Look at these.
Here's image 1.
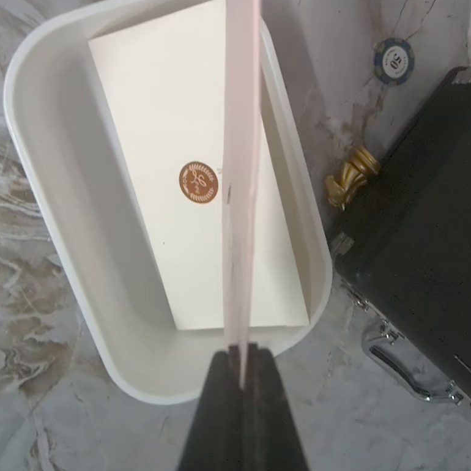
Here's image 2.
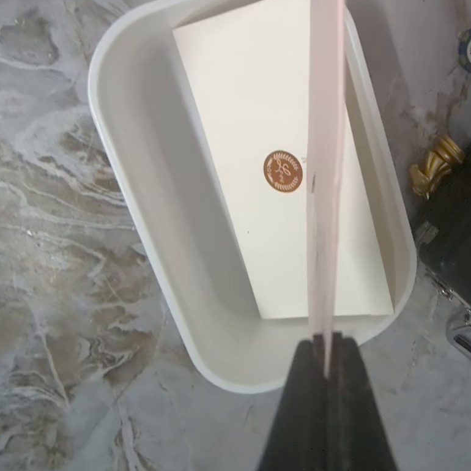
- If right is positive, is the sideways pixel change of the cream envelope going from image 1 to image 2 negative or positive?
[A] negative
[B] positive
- B
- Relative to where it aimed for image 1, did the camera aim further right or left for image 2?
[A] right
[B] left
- B
